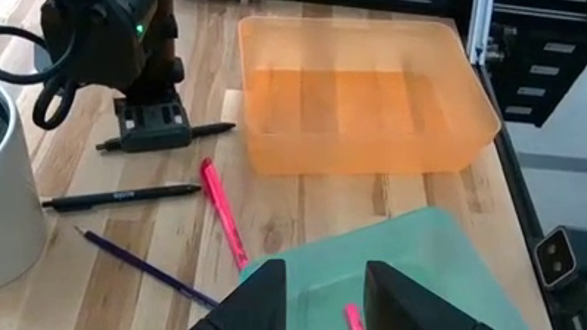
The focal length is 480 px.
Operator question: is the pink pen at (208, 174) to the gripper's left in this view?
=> yes
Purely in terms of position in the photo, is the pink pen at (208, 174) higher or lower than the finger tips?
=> higher
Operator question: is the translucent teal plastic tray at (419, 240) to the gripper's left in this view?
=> no
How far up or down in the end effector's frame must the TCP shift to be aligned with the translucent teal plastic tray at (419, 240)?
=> down: 12.5 cm
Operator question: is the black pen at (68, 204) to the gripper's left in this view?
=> yes
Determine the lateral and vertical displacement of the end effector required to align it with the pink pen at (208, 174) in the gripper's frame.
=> left: 9.2 cm and down: 8.2 cm
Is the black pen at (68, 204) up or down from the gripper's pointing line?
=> down
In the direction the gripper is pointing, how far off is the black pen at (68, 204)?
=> 31.6 cm
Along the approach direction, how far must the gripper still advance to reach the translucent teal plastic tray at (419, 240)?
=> 29.6 cm
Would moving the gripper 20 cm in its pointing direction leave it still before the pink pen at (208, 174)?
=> yes
